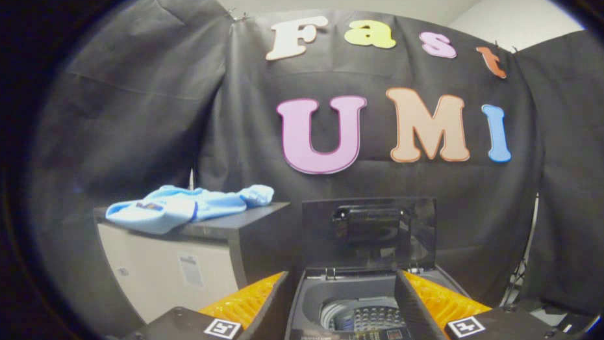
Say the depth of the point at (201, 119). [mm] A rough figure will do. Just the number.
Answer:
754
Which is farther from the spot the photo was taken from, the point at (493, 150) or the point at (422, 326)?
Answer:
point at (493, 150)
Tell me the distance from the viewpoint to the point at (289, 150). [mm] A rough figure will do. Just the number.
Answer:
751
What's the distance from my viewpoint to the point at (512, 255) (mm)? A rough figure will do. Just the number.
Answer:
534
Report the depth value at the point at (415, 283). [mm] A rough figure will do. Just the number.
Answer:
105
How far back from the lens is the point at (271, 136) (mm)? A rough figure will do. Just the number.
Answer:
770
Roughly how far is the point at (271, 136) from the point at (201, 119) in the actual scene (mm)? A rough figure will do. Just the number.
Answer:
307
